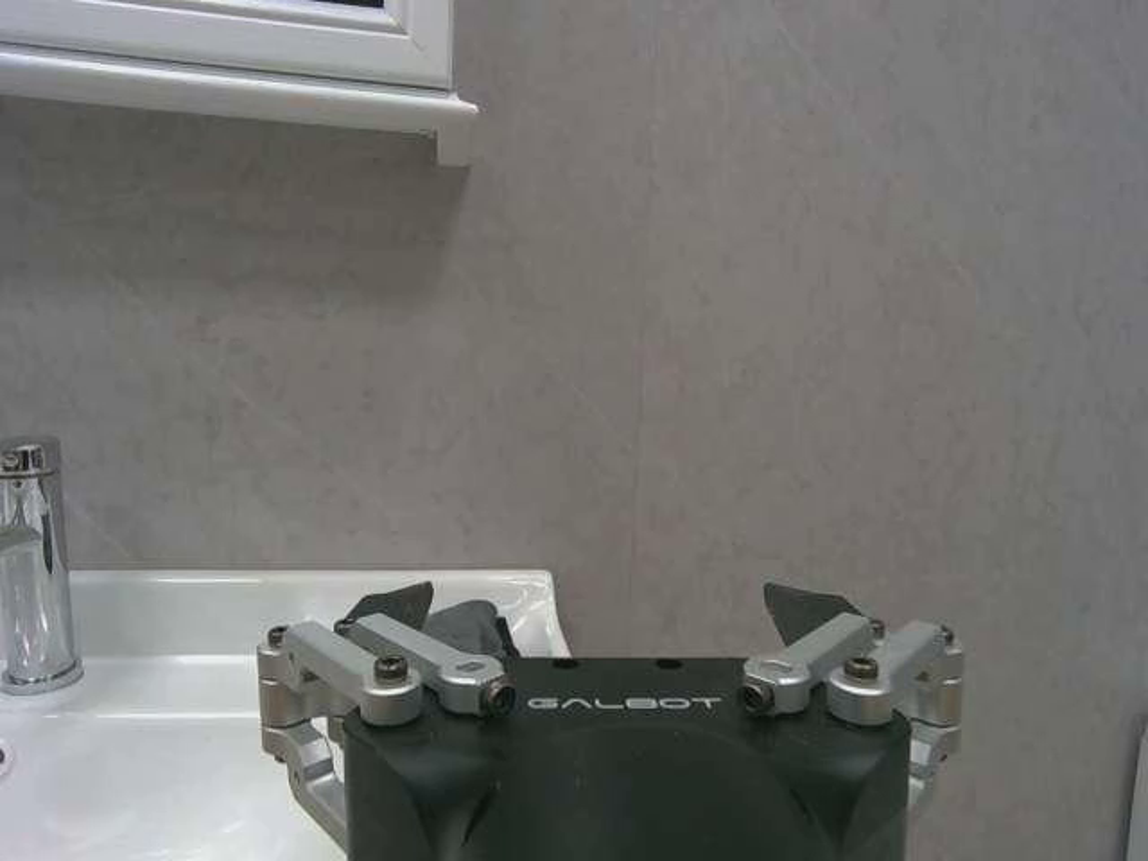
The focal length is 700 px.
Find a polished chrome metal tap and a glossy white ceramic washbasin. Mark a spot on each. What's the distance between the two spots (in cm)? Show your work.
Polished chrome metal tap: at (38, 632), depth ≈ 51.8 cm
Glossy white ceramic washbasin: at (137, 763), depth ≈ 48.7 cm
Offset in the image plane ≈ 12.6 cm
Depth offset = 51.8 − 48.7 = 3.1 cm
Straight-line distance = √(offset in the image plane² + depth offset²) = √(12.6² + 3.1²) = 13.0 cm
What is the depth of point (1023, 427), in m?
0.717
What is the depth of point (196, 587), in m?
0.589
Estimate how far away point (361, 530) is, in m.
0.629
